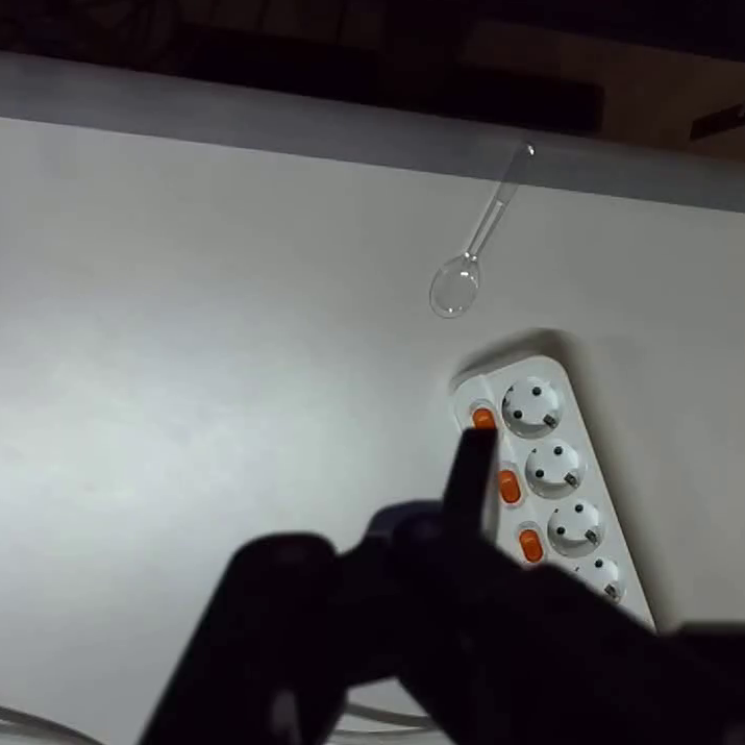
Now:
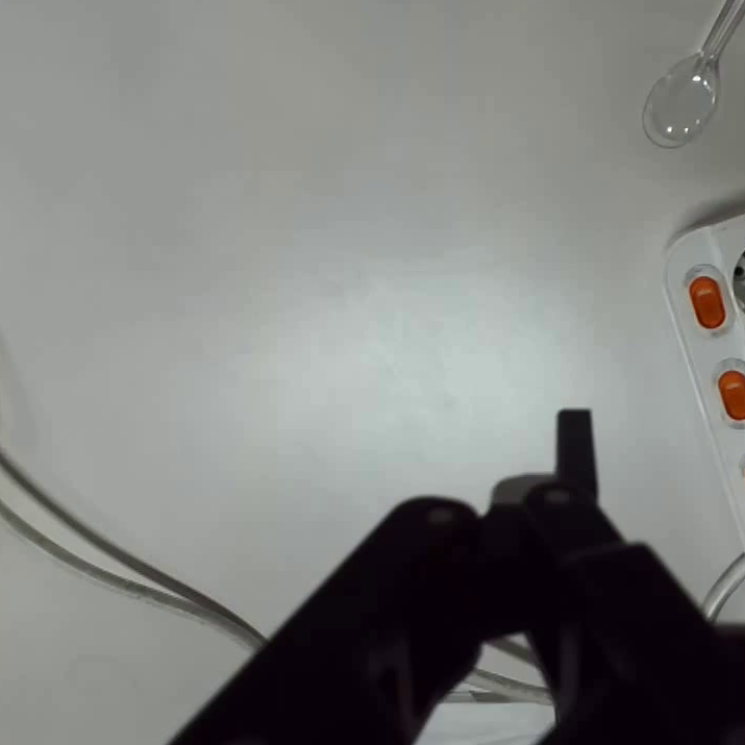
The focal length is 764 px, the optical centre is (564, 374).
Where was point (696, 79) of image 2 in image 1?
[464, 274]
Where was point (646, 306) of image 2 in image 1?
[437, 426]
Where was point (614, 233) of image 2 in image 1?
[410, 376]
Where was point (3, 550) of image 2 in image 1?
out of view
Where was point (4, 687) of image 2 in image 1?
out of view
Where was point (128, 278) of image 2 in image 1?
out of view
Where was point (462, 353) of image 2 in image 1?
[292, 474]
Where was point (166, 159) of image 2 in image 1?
[14, 333]
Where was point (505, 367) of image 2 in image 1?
[329, 481]
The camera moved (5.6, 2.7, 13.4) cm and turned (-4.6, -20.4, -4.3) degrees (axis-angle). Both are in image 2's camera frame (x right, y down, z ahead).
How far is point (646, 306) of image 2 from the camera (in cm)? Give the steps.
Same point in image 1: (437, 426)
Lens distortion: small
Corrected for the turn = (437, 426) rotated by (4.6, 20.4, 4.3) degrees = (711, 365)
Disparity in x = 711 - 646 = 65 px
Pixels from centre = 711 - 564 = 147 px
Depth = (focal length * move right - pixels from centre * move ahead) / disparity = (764 * 5.6 - 147 * 13.4) / 65 = (4278.4 - 1969.8) / 65 = 2308.6 / 65 = 35.5 cm
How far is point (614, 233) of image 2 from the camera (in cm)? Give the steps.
Same point in image 1: (410, 376)
Lens distortion: small
Corrected for the turn = (410, 376) rotated by (4.6, 20.4, 4.3) degrees = (688, 313)
Disparity in y = 313 - 233 = 80 px
Pixels from centre = 313 - 374 = -61 px
Depth = (focal length * move down - pixels from centre * move ahead) / disparity = (764 * 2.7 - (-61) * 13.4) / 80 = (2062.8 - (-817.4)) / 80 = 2880.2 / 80 = 36.0 cm
